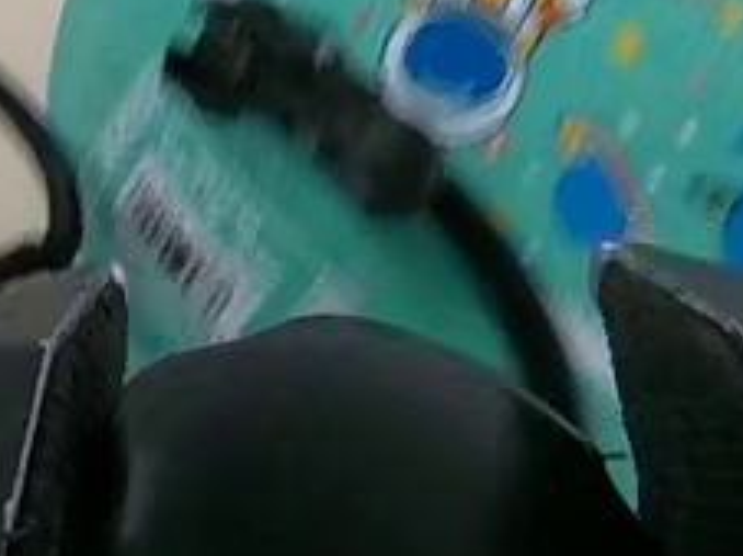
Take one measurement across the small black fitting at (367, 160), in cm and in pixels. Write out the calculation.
Actual span ≈ 6.9 cm
Opposite edges: (202, 20), (550, 316)
Span in pixels = √((550 - 202)² + (316 - 20)²) = 457 px
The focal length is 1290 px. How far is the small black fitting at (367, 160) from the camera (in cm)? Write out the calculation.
Depth = focal length × actual span / span in pixels = 1290 × 6.9 / 457 = 19.5 cm
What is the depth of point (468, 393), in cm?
8.5
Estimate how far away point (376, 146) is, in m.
0.18
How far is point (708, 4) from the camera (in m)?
0.20
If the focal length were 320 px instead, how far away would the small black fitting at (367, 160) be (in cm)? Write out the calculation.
Depth = focal length × actual span / span in pixels = 320 × 6.9 / 457 = 4.8 cm
